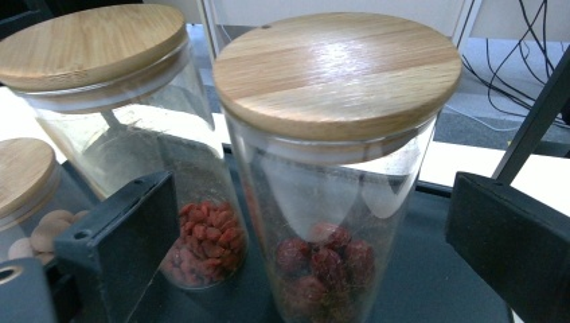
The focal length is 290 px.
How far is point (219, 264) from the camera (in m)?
0.19
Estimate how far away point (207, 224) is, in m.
0.16
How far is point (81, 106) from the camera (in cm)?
9.4
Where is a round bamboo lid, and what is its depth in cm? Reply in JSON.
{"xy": [327, 77], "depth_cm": 7.6}
